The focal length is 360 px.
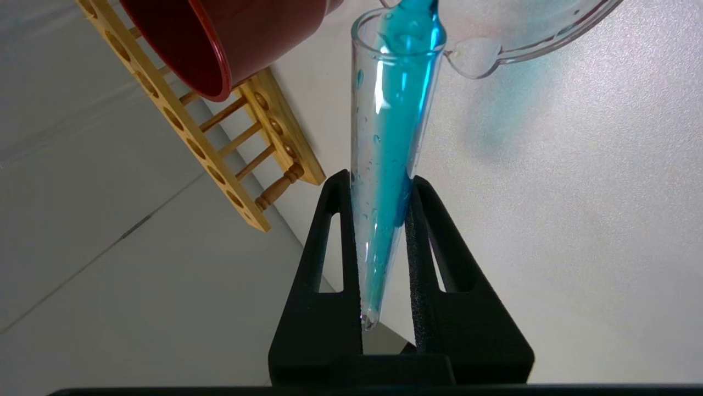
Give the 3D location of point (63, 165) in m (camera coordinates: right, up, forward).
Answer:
(-0.329, 0.035, 0.406)

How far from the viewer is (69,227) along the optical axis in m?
0.426

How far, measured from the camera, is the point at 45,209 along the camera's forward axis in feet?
1.330

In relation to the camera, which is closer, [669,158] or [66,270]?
[669,158]

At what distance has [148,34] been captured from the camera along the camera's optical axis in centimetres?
17.8

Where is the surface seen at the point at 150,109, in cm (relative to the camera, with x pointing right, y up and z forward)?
(-25.4, 11.1, 45.3)

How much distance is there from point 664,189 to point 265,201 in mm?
293

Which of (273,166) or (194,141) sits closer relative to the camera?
(194,141)

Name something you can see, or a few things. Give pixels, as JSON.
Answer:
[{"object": "container", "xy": [527, 38]}]

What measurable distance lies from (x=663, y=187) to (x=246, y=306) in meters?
0.616

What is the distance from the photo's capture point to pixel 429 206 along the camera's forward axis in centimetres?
11.5

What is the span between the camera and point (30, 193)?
392mm

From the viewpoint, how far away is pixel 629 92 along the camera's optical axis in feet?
0.432

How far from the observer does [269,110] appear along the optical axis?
1.075 feet

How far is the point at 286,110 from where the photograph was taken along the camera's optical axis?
0.325m

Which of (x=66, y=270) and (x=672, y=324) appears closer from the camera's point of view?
(x=672, y=324)

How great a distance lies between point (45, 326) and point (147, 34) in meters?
0.451

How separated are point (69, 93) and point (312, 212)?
12.35 inches
